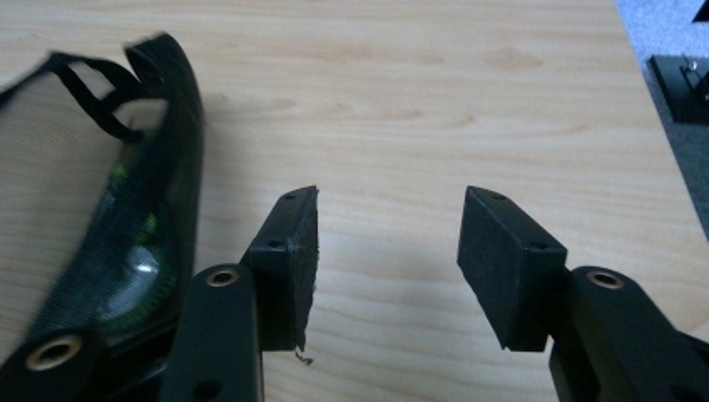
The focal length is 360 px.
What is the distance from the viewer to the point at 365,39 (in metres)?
0.28

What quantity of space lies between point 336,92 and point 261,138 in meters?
0.06

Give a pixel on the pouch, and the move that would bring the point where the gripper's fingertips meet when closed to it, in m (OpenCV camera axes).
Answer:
(109,218), offset (-0.085, -0.001, 0.000)

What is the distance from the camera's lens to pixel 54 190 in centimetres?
21.7

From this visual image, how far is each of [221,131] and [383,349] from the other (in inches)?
6.59

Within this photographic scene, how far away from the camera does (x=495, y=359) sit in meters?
0.15

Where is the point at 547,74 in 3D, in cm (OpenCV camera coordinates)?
(13.1, -8.5, 24.4)

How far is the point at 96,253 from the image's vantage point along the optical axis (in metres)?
0.11

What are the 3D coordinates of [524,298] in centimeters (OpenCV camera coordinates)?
(3.5, 2.0, 7.4)

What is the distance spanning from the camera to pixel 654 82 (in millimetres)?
1082

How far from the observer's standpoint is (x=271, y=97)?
0.25 meters

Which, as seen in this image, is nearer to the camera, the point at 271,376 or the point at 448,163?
the point at 271,376

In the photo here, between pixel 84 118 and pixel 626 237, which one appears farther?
pixel 84 118

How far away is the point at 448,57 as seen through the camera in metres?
0.26

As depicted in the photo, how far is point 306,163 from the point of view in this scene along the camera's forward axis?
0.21 metres

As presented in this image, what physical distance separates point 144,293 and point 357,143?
0.15 m

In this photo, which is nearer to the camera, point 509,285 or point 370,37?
point 509,285

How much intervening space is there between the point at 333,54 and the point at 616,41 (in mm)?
205
